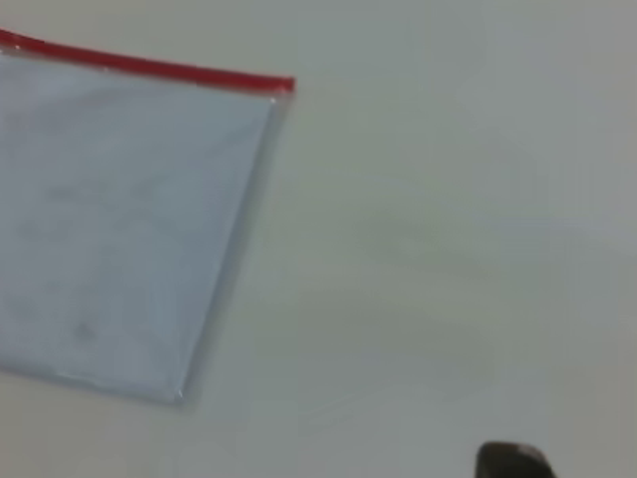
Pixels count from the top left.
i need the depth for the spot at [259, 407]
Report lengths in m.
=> 0.513
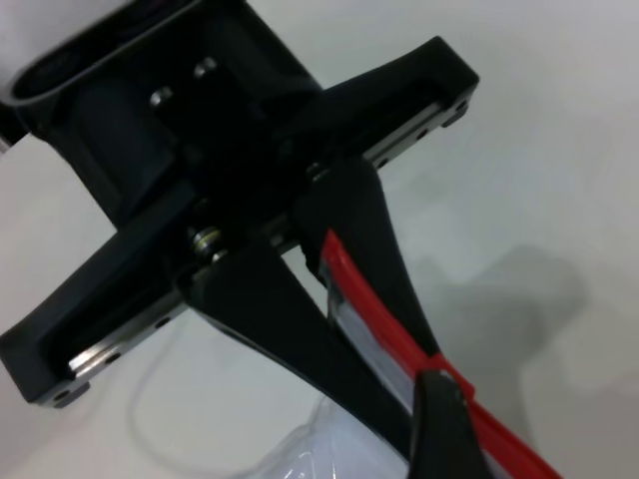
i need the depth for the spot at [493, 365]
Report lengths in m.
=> 0.235
